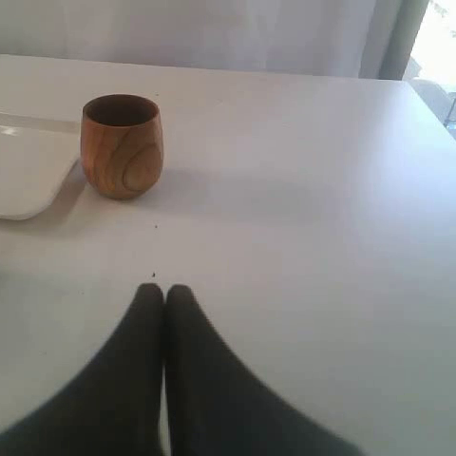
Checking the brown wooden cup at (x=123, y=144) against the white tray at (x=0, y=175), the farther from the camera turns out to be the white tray.
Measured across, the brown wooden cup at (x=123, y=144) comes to 3 inches.
